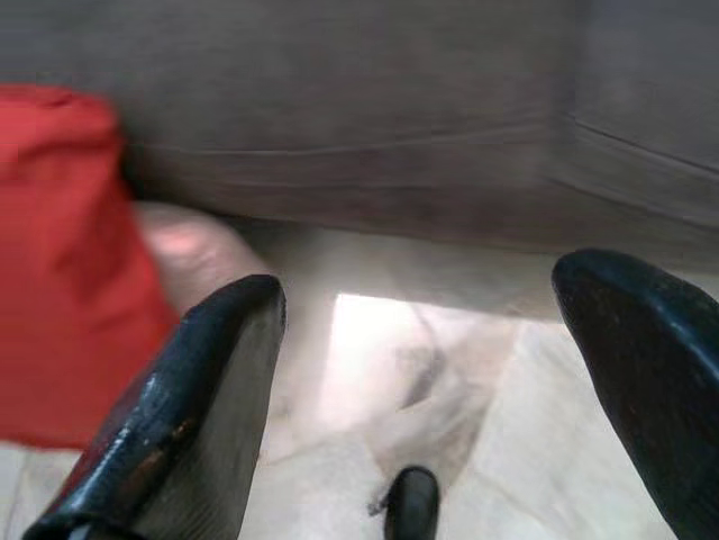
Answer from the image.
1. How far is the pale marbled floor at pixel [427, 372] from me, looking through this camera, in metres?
Close to 0.644 m.
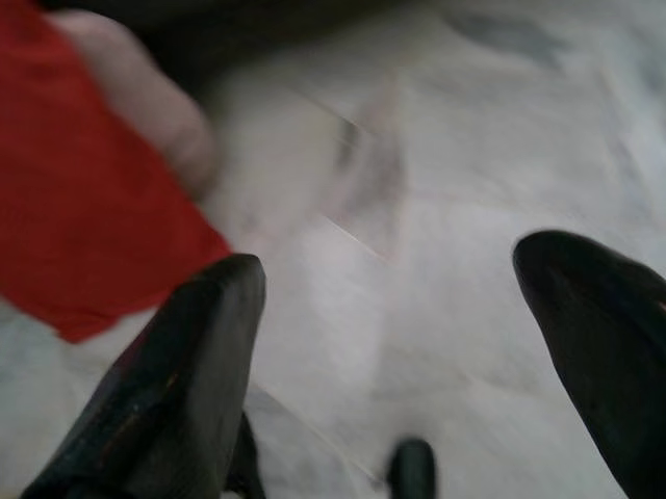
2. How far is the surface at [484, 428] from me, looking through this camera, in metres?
Close to 0.608 m.
